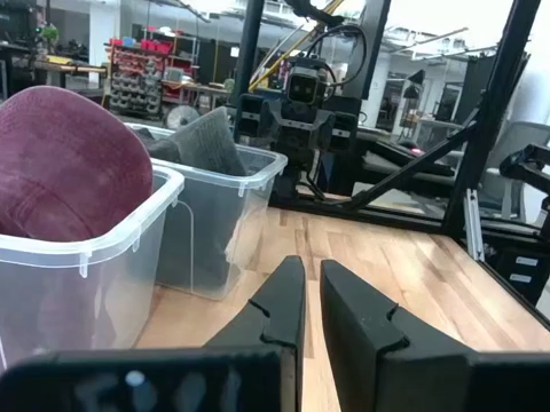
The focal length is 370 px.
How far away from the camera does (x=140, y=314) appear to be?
1.196 feet

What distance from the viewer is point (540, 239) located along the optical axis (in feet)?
2.741

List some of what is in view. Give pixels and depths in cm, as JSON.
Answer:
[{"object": "maroon hat", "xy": [39, 149], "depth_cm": 30.8}]

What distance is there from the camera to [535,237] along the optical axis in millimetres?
844

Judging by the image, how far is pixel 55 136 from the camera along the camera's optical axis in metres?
0.312

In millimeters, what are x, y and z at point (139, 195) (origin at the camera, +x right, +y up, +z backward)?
(-125, 10, -345)

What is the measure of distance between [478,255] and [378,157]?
0.515 meters

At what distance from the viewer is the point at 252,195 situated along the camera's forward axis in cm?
43.9

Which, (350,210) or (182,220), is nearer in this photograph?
(182,220)

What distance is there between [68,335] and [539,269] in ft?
3.151

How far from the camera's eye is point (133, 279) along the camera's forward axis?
1.025 feet

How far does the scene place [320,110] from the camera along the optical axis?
1.949 feet

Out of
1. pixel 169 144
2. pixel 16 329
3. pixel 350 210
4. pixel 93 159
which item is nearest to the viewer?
pixel 16 329

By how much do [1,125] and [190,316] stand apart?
0.262 meters

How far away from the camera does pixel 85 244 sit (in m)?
0.211

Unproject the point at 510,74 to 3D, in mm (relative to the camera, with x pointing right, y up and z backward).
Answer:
(458, 255, -707)

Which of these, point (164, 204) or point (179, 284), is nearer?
point (164, 204)

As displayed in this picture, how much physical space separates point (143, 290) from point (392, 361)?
0.340 meters
